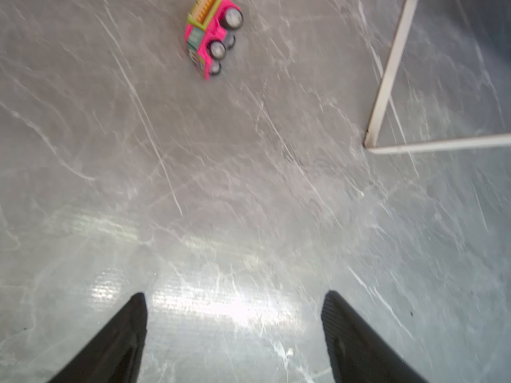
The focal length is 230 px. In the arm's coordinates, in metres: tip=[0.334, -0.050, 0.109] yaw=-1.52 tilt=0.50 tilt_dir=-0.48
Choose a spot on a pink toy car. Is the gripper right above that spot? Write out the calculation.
Pink toy car: pixel (214, 17)
Spot straight below the gripper: (202, 234)
Gap right in the picture ≈ 0.005 m
Gap up in the picture ≈ 0.144 m
Picture right, in the arm's axes = (cos(yaw), sin(yaw)) = (cos(-1.52), sin(-1.52)) = (0.051, -0.999)
Picture up, in the arm's axes = (-sin(yaw), cos(yaw)) = (0.999, 0.051)
Move = gap right * picture right + gap up * picture up = 0.005 * (0.051, -0.999) + 0.144 * (0.999, 0.051) = (0.144, 0.002) m
Goal = tip + move = (0.334, -0.050) + (0.144, 0.002) = (0.478, -0.048) m
Length of the move = sqrt(0.144^2 + 0.002^2) = 0.144 m
Lined up (within 0.02 m)? 0.144 >= 0.02, so no
